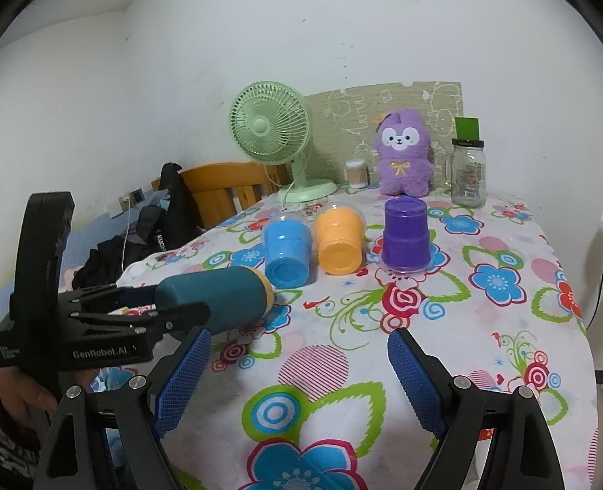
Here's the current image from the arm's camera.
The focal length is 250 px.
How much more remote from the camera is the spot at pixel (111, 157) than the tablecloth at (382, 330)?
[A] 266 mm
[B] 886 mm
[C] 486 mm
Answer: [B]
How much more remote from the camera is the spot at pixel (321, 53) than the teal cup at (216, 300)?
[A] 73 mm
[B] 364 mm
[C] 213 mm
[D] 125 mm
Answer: [B]
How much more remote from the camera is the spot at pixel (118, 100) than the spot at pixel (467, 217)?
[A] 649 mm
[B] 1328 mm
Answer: [A]
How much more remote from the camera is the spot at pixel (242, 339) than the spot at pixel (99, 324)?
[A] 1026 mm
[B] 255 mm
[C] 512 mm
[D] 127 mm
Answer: [D]
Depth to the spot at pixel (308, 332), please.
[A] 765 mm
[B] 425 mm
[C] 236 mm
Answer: [C]
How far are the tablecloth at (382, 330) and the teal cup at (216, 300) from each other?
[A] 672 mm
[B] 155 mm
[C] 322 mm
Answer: [B]
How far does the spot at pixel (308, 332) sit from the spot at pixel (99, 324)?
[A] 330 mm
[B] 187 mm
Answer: [B]
